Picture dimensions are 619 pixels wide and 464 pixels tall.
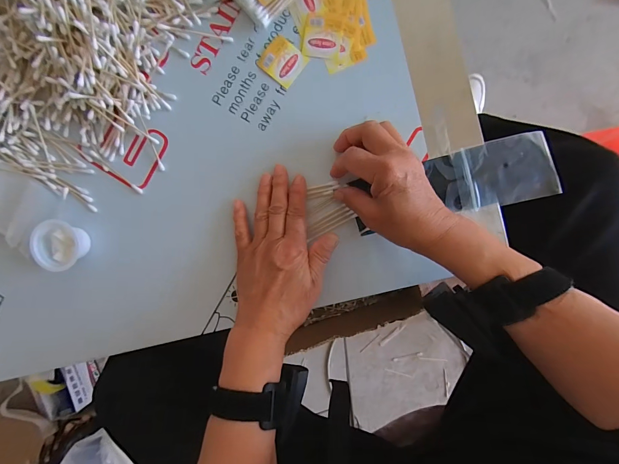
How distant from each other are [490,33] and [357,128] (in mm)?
695

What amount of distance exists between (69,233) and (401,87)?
1.270 feet

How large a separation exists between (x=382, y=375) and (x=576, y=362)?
2.133 feet

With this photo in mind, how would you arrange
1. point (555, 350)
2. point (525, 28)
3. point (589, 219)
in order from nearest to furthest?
1. point (555, 350)
2. point (589, 219)
3. point (525, 28)

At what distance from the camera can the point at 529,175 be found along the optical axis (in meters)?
0.319

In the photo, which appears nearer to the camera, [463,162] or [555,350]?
[555,350]

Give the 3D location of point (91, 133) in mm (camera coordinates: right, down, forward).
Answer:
(-241, -109, 350)

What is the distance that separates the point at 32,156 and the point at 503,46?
939 mm

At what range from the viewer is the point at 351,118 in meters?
0.338

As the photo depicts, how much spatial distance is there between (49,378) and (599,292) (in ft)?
3.309

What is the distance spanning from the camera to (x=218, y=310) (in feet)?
1.168

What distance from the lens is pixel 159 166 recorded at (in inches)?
13.72

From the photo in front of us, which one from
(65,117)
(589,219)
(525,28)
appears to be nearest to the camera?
(589,219)

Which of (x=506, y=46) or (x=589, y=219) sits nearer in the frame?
(x=589, y=219)

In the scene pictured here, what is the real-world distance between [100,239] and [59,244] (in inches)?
1.48

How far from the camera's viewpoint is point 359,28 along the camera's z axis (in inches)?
12.91

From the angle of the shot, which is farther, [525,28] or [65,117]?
[525,28]

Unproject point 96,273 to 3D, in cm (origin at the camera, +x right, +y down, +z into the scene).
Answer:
(-24.2, 4.8, 35.9)

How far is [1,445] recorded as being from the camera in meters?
0.894

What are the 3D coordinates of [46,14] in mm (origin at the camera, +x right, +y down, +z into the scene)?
(-247, -205, 297)

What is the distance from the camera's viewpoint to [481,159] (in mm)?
324

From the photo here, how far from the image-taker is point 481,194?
0.326 metres

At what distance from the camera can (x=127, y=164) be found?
35.2cm
